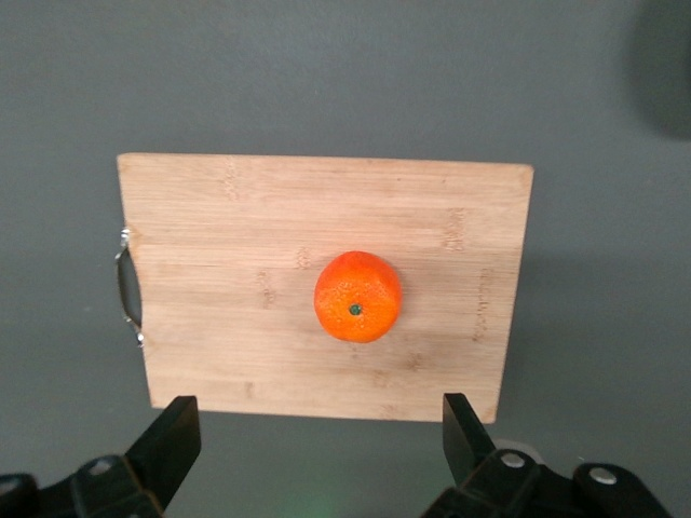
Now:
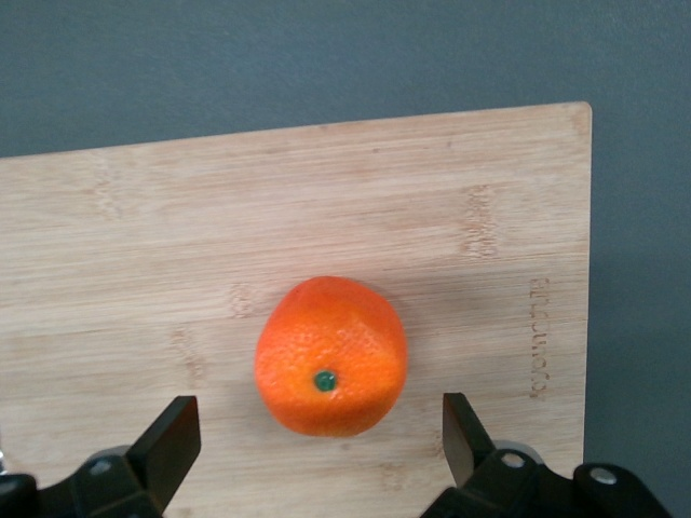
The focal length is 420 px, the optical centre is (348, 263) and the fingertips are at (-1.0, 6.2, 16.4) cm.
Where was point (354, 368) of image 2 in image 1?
[372, 304]
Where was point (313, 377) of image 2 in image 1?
[349, 306]
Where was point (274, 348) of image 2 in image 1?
[330, 288]
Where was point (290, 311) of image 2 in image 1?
[340, 269]
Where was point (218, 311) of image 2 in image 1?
[289, 263]
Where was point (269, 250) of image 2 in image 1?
[325, 230]
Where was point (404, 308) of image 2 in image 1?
[402, 275]
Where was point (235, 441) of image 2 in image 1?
[287, 344]
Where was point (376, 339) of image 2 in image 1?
[385, 290]
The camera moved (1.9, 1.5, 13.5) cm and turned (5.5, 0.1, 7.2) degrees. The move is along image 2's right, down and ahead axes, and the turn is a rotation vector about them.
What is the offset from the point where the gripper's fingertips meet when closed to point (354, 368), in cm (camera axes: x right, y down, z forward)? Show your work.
Match in image 1: (372, 304)
Lens distortion: small
Corrected for the turn = (372, 304) rotated by (-5.5, -0.1, -7.2) degrees = (379, 342)
Shift in y = 342 - 368 = -26 px
Pixels from centre = 342 - 263 = 79 px
Depth = (focal length × move down - pixels from centre × move ahead) / shift = (420 × 1.5 - 79 × 13.5) / (-26) = (630 - 1066.5) / (-26) = -436.5 / (-26) = 16.8 cm
Right of the camera = (x - centre x) × depth / focal length = (354 - 348) × 16.8 / 420 = 0.2 cm
Down from the camera = (y - centre y) × depth / focal length = (368 - 263) × 16.8 / 420 = 4.2 cm
From the fingertips = (right, down, depth) - fingertips = (0.2, 4.2, 16.8) - (-1.0, 6.2, 16.4) = (1.2, -2.0, 0.4) cm
Between the fingers? no
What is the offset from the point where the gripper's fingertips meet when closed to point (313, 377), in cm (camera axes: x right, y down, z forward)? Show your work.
Match in image 1: (349, 306)
Lens distortion: small
Corrected for the turn = (349, 306) rotated by (-5.5, -0.1, -7.2) degrees = (356, 347)
Shift in x = 356 - 313 = 43 px
Pixels from centre = 356 - 348 = 8 px
Depth = (focal length × move right - pixels from centre × move ahead) / shift = (420 × 1.9 - 8 × 13.5) / 43 = (798 - 108) / 43 = 690 / 43 = 16.0 cm
Right of the camera = (x - centre x) × depth / focal length = (313 - 348) × 16.0 / 420 = -1.3 cm
Down from the camera = (y - centre y) × depth / focal length = (377 - 263) × 16.0 / 420 = 4.3 cm
From the fingertips = (right, down, depth) - fingertips = (-1.3, 4.3, 16.0) - (-1.0, 6.2, 16.4) = (-0.3, -1.9, -0.4) cm
Between the fingers? no
